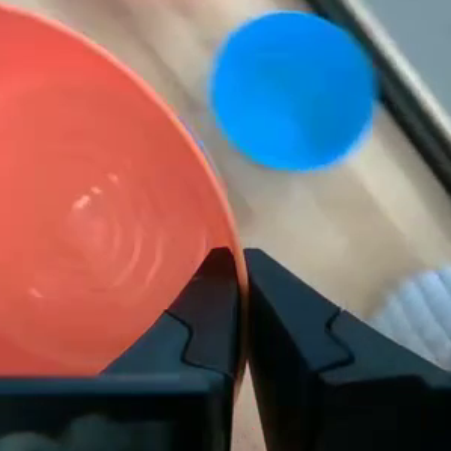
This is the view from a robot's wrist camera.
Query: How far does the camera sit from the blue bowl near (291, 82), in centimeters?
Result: Around 39.2 cm
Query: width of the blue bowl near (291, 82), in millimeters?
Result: Around 117 mm
